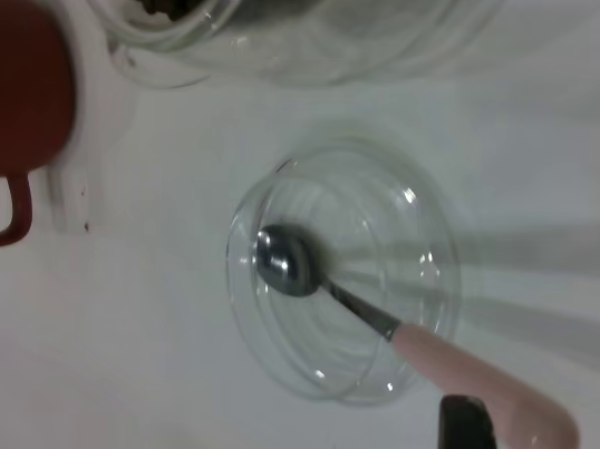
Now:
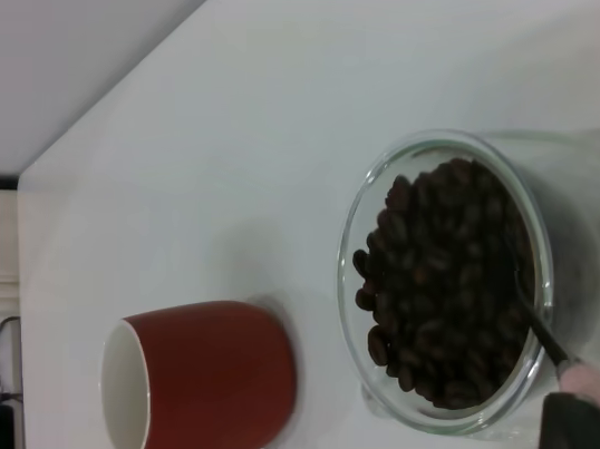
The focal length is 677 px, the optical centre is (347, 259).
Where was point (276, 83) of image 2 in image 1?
out of view
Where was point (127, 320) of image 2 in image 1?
out of view
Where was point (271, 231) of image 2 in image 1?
out of view
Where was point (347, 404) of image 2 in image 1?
[130, 114]
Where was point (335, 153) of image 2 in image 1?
out of view
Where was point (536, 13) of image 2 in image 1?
out of view
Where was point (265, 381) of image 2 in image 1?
[33, 85]
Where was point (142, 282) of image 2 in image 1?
out of view
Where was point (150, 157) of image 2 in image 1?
out of view
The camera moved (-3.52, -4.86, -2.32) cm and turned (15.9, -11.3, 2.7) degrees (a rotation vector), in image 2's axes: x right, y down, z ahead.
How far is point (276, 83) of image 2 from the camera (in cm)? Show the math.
Match in image 1: out of view, so can't triangulate
Depth by eye ≈ 40.3 cm
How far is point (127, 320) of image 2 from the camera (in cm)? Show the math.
Match in image 1: out of view, so can't triangulate
Depth by eye ≈ 36.0 cm
